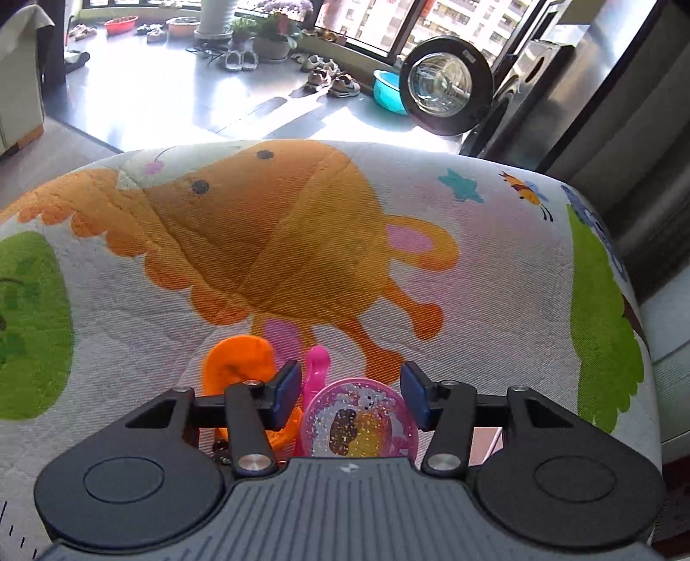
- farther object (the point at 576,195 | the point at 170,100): the point at 170,100
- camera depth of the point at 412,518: 43 mm
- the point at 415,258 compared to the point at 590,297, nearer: the point at 415,258
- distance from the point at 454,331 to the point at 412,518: 186 mm
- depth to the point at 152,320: 157 mm
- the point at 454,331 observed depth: 218 mm
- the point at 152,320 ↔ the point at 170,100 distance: 1550 mm
